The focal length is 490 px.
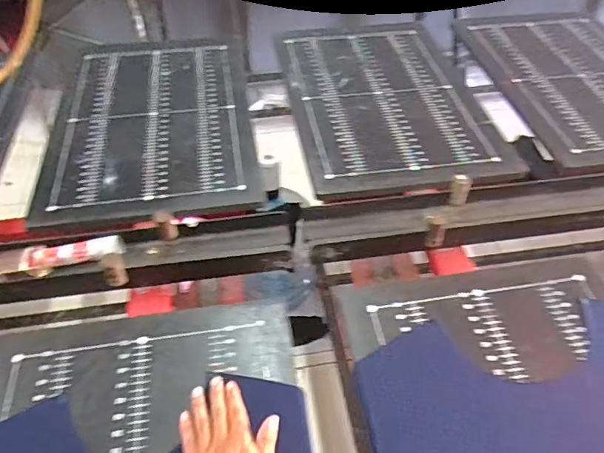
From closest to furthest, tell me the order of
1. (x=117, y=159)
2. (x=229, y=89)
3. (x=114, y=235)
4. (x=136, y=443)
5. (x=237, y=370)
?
(x=136, y=443) < (x=237, y=370) < (x=114, y=235) < (x=117, y=159) < (x=229, y=89)

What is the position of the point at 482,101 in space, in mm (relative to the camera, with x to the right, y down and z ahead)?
(401, -277, 1088)

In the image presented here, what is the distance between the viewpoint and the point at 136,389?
62.4 centimetres

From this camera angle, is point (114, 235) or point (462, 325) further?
point (114, 235)

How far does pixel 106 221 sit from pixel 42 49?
213.9 centimetres

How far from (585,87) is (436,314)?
0.772 metres

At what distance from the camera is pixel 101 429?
59.6 cm

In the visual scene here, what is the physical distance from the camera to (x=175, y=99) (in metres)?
1.071

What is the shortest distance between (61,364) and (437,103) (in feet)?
2.831

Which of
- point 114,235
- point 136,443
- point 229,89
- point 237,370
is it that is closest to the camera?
point 136,443

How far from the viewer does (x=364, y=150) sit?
0.953 m

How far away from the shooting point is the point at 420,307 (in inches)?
27.71

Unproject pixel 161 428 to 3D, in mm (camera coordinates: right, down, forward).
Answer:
(-169, 244, 589)

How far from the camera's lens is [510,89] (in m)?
1.127

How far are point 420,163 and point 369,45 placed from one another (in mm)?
466

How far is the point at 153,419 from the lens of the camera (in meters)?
0.600

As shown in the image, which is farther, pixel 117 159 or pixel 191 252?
pixel 117 159

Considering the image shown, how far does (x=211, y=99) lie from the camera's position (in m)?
1.082

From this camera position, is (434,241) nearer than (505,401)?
No

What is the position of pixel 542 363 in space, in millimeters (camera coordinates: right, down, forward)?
(319, 181, 648)

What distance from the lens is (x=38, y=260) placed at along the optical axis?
0.738m

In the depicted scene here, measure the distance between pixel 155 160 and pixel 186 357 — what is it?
1.379ft

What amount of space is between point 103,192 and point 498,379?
699mm
